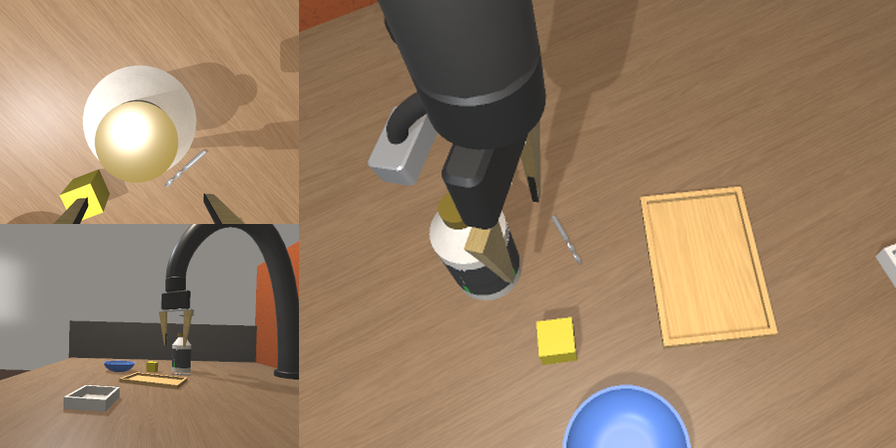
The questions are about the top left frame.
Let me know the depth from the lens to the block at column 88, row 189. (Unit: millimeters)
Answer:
173mm
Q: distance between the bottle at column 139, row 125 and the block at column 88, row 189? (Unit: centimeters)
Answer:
14.2cm
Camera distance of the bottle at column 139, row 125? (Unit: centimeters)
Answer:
6.3cm
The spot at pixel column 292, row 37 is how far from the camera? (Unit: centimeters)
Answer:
19.4cm
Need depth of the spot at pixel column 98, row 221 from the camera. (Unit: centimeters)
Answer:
21.1cm
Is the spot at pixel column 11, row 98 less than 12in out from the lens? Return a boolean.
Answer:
true
